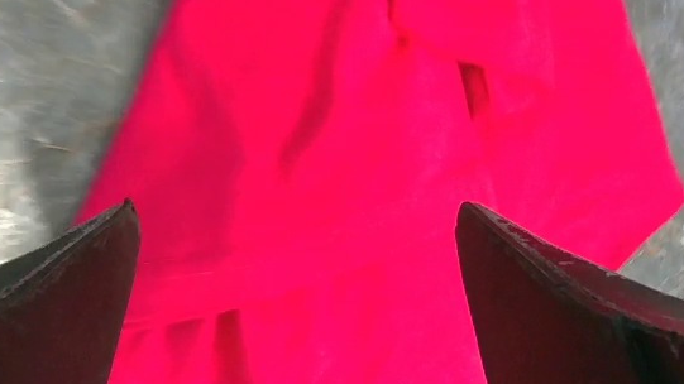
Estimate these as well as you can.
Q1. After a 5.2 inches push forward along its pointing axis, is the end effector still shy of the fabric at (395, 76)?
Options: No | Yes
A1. No

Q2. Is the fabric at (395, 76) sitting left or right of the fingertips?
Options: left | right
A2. right

